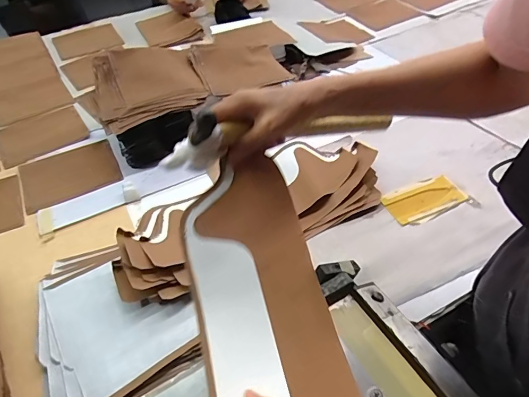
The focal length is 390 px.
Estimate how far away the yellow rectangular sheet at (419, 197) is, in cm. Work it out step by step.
Endpoints: (390, 212), (458, 187)
Real span ≈ 12.6 cm
Span in pixels = sqrt((458 - 390)^2 + (212 - 187)^2) = 72 px
Distance = focal length * real span / span in pixels = 390 * 12.6 / 72 = 68.2 cm
